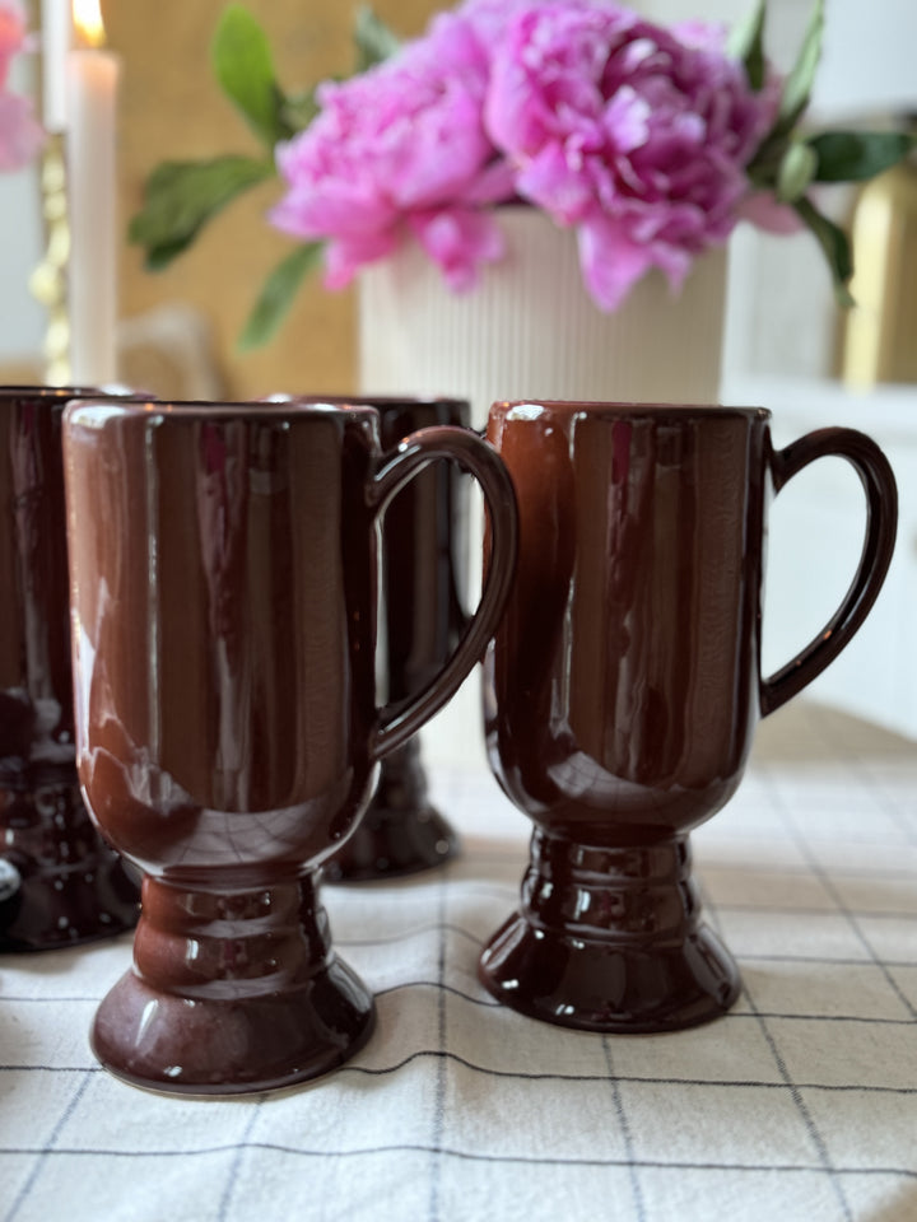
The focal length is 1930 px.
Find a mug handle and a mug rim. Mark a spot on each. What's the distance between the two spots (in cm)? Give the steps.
Mug handle: at (493, 581), depth ≈ 43.4 cm
Mug rim: at (217, 407), depth ≈ 40.6 cm
Offset in the image plane ≈ 6.9 cm
Depth offset = 43.4 - 40.6 = 2.8 cm
Total distance = √(offset in the image plane² + depth offset²) = √(6.9² + 2.8²) = 7.4 cm
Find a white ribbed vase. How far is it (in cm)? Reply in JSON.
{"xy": [531, 360], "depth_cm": 66.7}
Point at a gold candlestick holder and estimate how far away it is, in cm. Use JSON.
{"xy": [55, 262], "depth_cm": 66.8}
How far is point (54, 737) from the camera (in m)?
0.492
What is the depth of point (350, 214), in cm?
65.1
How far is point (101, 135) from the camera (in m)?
0.641
